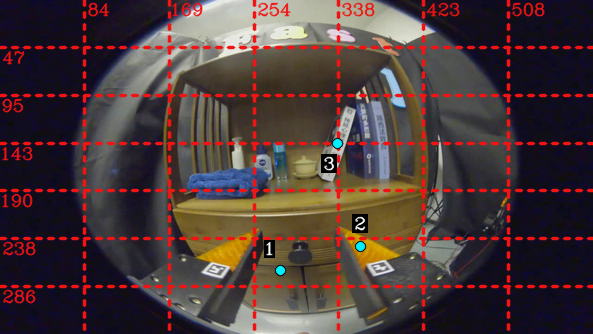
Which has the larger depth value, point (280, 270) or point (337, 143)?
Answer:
point (337, 143)
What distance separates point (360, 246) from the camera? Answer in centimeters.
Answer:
10.2 cm
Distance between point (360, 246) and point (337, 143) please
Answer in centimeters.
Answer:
35.4 cm
